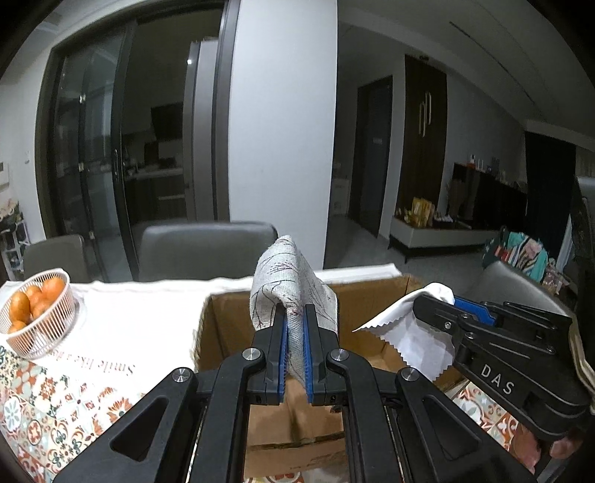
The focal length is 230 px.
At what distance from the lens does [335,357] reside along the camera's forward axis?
7.6 cm

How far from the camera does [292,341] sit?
4.27 inches

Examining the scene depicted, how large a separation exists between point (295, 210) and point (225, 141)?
56.1 centimetres

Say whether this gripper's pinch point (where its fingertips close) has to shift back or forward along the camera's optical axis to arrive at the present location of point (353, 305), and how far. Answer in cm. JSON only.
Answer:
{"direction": "forward", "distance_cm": 11.3}

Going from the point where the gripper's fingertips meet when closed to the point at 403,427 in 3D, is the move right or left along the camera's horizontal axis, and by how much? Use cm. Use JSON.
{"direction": "right", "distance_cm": 3.4}

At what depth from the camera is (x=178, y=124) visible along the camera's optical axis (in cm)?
255.6

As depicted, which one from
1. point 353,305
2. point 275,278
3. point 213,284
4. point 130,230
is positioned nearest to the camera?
point 275,278

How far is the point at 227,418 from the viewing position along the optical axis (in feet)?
0.157

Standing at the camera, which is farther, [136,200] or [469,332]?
[136,200]

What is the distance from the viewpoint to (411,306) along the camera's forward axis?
0.155 metres

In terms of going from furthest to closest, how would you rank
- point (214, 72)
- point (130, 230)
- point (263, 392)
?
1. point (130, 230)
2. point (214, 72)
3. point (263, 392)

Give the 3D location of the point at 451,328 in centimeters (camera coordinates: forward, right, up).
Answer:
(10.8, 9.3, -4.5)

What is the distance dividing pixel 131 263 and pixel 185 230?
1195mm

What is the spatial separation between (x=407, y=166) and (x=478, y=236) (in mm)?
1368

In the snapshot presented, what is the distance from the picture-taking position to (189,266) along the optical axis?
502 mm

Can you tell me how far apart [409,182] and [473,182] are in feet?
3.391

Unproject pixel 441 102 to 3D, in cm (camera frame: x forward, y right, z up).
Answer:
(180.0, 168.4, 172.8)

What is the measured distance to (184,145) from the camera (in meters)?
1.233

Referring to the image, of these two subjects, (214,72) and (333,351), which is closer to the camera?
(333,351)

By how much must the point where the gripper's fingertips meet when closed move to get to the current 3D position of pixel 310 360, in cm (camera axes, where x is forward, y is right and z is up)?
(-5.1, 0.6, -0.6)

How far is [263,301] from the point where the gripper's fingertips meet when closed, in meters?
0.023

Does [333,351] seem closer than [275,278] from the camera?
Yes

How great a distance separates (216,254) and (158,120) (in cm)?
321.8

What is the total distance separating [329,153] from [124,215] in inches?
52.69

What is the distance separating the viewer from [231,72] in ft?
2.927

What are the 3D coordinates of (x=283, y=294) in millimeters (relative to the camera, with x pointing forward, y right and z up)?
(114, -6, -21)

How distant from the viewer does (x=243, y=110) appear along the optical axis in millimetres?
1008
